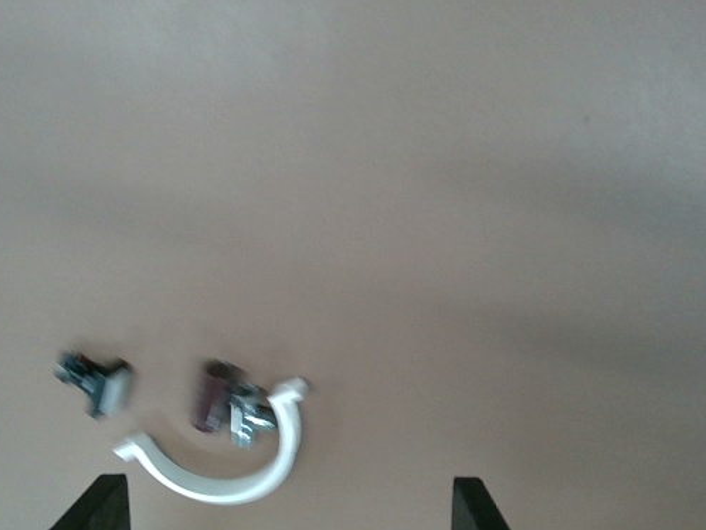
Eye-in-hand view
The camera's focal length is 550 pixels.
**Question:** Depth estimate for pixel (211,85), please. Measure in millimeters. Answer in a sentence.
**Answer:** From the viewpoint of this photo, pixel (211,85) is 420 millimeters away.

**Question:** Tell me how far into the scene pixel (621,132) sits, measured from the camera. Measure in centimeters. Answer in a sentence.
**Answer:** Pixel (621,132) appears at a camera distance of 40.4 centimeters.

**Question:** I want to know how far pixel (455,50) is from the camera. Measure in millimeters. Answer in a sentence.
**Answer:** Measured from the camera, pixel (455,50) is 399 millimeters away.

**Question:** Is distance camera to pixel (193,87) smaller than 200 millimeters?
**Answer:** No

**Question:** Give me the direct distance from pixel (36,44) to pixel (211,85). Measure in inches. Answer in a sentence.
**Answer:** Measured in 3D, the distance from pixel (36,44) to pixel (211,85) is 5.6 inches.

